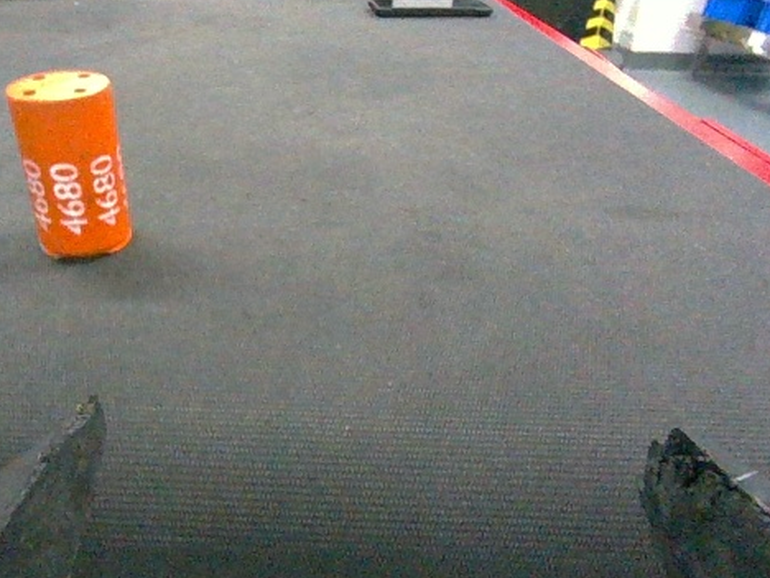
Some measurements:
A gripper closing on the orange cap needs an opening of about 43 millimeters.
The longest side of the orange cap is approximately 87 millimeters.
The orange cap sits 291 millimeters from the camera.
